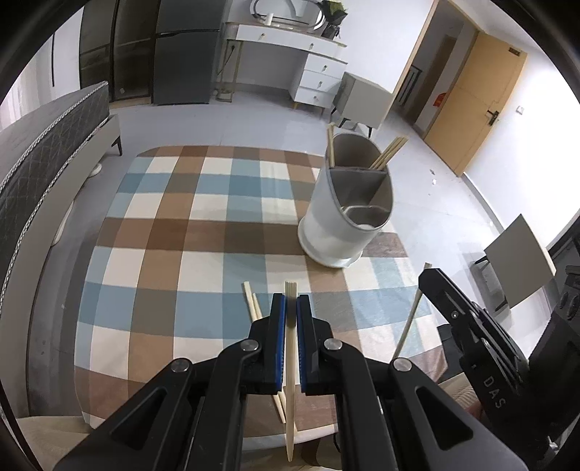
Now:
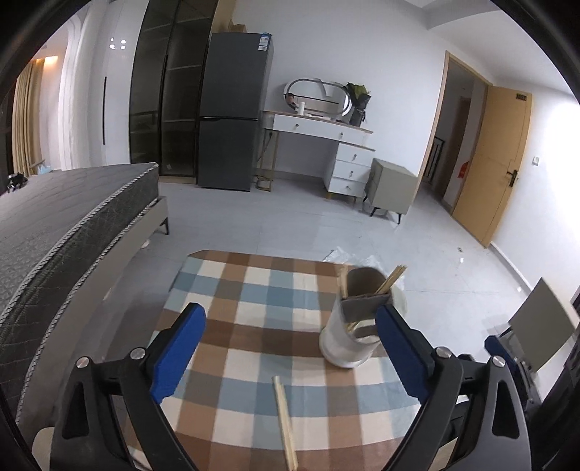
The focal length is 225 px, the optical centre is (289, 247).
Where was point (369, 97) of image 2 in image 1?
[345, 14]
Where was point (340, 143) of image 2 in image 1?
[309, 54]
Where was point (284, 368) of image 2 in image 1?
[256, 270]
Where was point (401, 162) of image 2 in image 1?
[375, 80]
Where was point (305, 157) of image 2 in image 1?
[269, 69]
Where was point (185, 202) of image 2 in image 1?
[140, 121]
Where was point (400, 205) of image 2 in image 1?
[371, 119]
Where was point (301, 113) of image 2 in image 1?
[268, 24]
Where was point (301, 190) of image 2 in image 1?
[264, 100]
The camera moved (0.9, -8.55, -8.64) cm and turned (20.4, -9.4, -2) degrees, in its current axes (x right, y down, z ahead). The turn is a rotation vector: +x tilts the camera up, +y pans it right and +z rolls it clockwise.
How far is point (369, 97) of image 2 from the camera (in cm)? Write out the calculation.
In image 1: (345, 14)
Lens distortion: too large to triangulate
Depth by eye ≈ 168.0 cm
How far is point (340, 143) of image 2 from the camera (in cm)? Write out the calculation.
In image 1: (309, 54)
Lens distortion: too large to triangulate
Depth by eye ≈ 171.4 cm
